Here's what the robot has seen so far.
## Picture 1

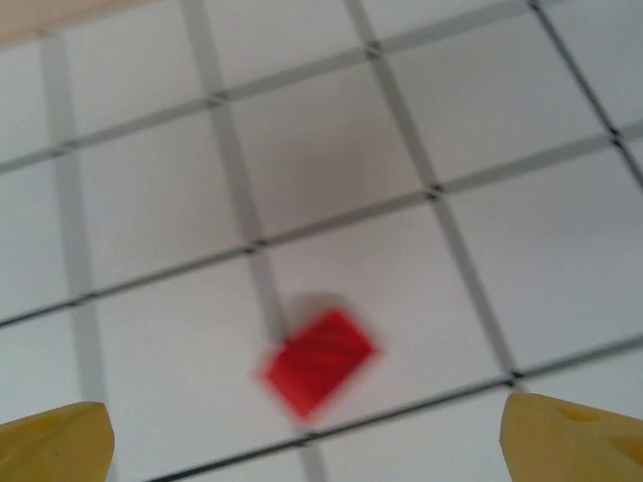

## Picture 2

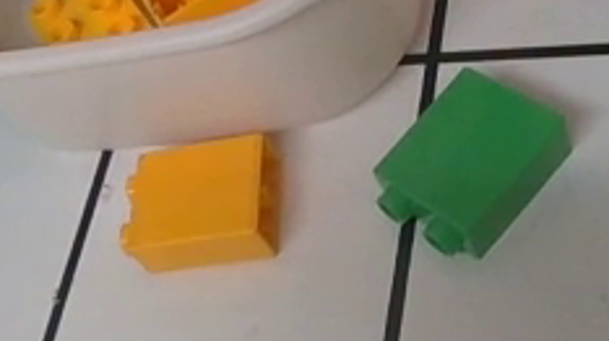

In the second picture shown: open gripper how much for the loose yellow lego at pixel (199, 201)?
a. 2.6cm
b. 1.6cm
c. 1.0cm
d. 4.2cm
d.
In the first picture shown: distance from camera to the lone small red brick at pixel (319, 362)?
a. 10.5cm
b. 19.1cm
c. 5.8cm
b.
